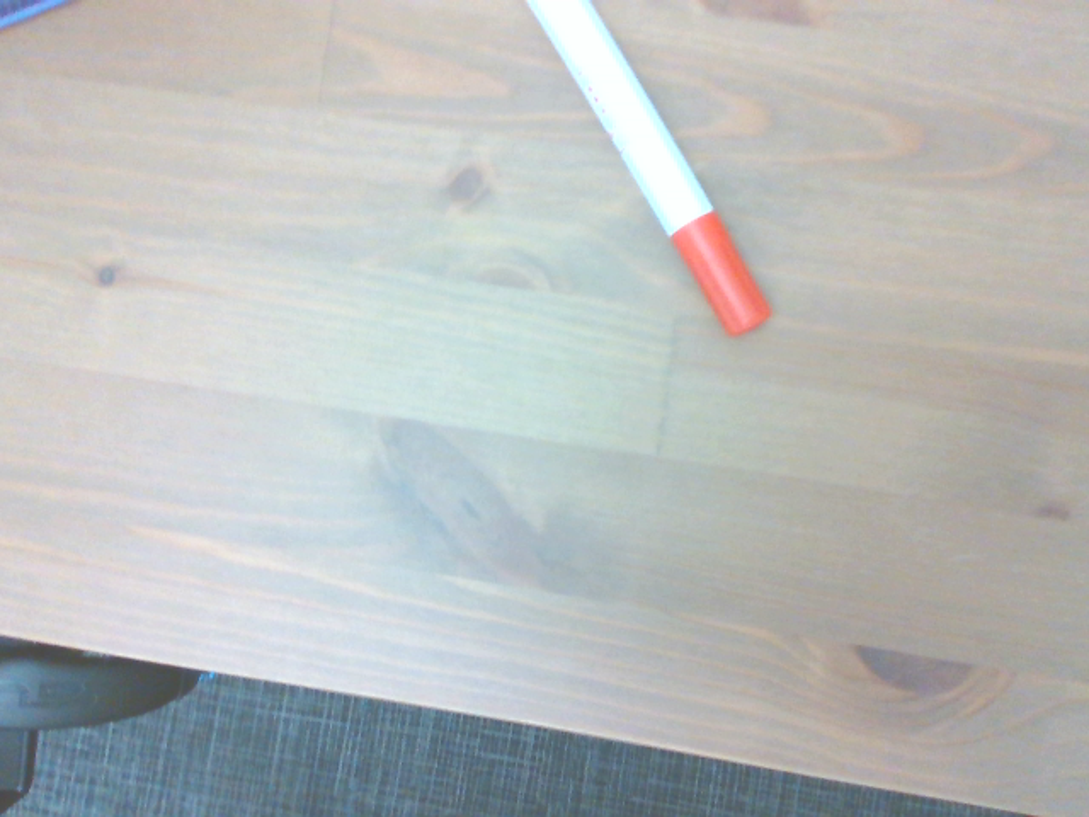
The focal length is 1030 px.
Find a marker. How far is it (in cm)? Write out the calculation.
Pixel: (652, 160)
Edges: (630, 171), (675, 143)
Span in the image = √((675 - 630)² + (171 - 143)²) = 53 px
Physical span ≈ 1.5 cm
Distance from the camera = focal length × physical span / span in the image = 1030 × 1.5 / 53 = 29.2 cm
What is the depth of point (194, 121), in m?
0.325
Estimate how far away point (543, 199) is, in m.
0.319
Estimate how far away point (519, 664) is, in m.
0.312
